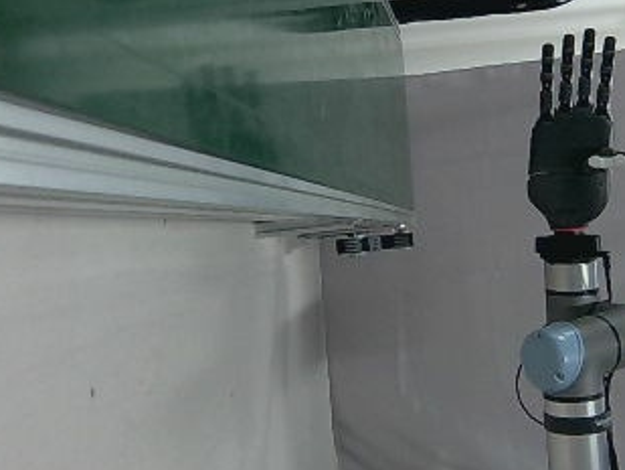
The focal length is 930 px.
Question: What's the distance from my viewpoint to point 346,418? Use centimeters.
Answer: About 173.2 cm

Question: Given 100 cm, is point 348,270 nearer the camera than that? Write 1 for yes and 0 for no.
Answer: 0

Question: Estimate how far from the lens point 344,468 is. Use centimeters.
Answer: About 173.8 cm

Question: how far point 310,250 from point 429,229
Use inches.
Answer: About 9.0 in

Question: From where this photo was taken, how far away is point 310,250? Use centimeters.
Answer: About 162.6 cm

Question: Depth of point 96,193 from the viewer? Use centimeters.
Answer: About 26.2 cm

